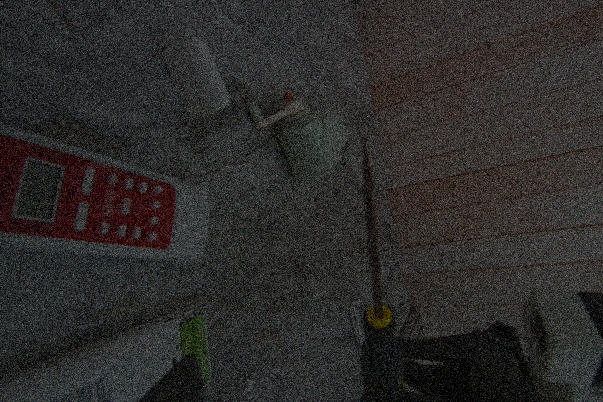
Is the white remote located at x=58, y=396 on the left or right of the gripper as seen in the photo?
Left
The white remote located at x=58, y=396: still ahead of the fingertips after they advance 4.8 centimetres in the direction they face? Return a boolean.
False
